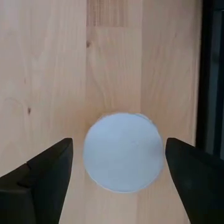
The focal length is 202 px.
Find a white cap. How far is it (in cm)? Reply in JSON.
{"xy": [123, 163], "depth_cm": 10.9}
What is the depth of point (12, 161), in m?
0.18
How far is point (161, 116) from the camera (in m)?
0.17
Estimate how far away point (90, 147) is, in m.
0.11
